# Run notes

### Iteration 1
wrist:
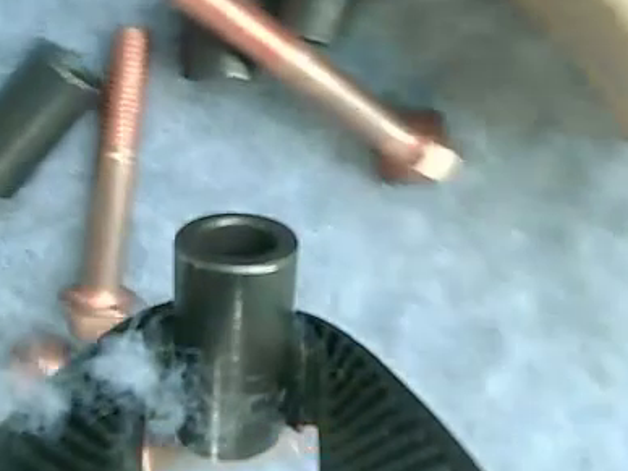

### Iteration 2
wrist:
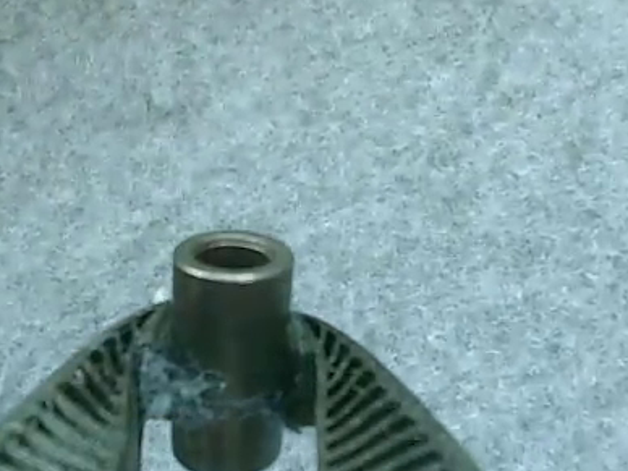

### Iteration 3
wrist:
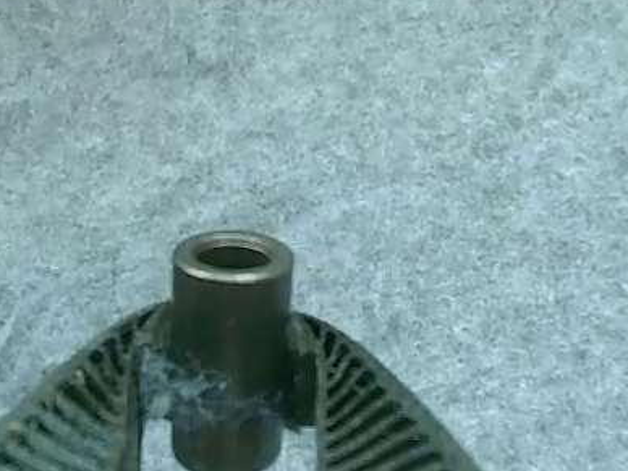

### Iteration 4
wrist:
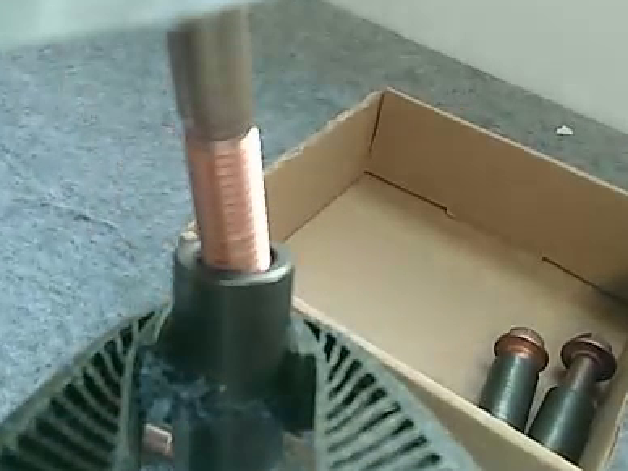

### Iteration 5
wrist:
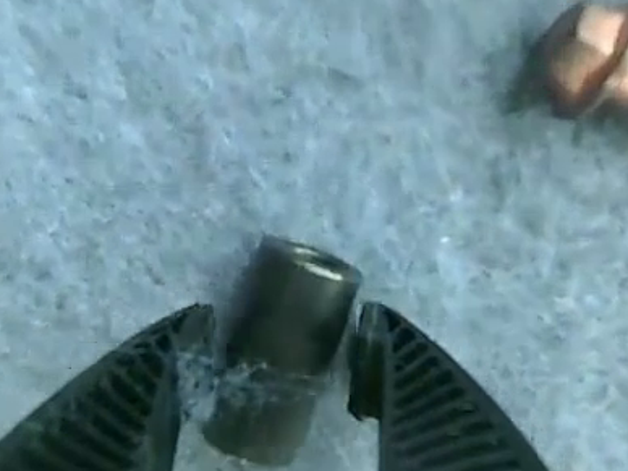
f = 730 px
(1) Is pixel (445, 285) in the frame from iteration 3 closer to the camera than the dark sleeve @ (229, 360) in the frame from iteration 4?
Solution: No
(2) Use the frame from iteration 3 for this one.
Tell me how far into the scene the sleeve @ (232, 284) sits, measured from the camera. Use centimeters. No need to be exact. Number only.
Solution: 10
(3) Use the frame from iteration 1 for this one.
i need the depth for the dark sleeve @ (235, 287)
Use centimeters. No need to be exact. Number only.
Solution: 10
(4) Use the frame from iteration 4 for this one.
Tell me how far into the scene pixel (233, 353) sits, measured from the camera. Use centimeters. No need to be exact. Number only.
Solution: 11
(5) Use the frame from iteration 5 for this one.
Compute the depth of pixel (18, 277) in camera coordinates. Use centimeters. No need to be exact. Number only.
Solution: 13
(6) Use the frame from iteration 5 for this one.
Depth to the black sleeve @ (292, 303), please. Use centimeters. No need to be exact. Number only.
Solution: 11
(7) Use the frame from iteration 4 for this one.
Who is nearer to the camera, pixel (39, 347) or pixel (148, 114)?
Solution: pixel (39, 347)
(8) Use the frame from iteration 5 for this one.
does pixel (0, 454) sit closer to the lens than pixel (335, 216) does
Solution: Yes
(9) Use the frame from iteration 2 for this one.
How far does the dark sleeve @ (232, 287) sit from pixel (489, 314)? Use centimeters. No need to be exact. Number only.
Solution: 12
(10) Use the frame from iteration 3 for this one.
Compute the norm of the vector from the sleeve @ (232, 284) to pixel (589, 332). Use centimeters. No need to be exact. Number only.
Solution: 13
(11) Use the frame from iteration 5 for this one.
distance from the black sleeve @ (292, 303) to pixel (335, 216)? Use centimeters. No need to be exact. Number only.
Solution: 2
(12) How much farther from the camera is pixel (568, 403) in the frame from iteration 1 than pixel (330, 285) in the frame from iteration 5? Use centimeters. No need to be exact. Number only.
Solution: 9
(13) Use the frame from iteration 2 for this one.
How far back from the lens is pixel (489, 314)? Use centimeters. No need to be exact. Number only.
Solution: 21
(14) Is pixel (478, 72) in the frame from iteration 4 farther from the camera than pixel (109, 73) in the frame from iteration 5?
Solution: Yes
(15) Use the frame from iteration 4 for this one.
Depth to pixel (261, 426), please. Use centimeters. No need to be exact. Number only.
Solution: 11
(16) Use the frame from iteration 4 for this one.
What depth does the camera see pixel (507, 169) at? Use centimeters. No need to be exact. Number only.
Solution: 35
